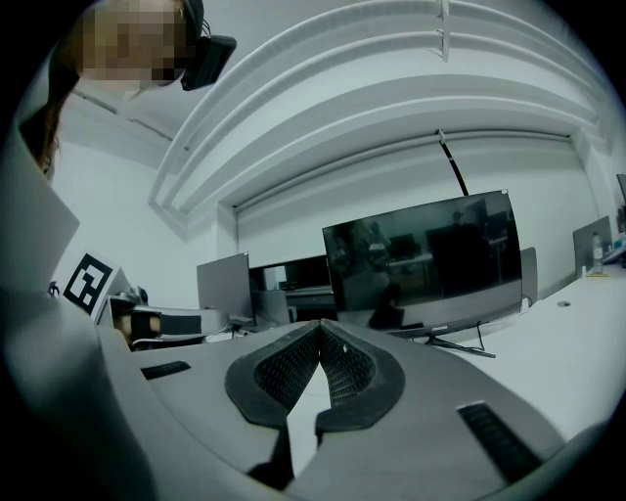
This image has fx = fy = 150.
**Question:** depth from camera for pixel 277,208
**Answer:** 1086 mm

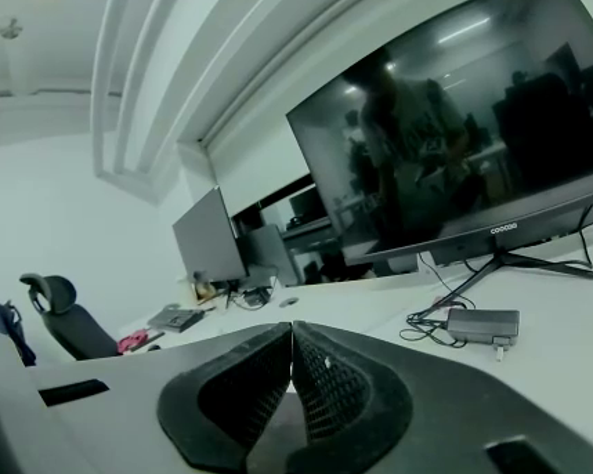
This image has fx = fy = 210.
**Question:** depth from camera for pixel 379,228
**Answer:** 381 mm

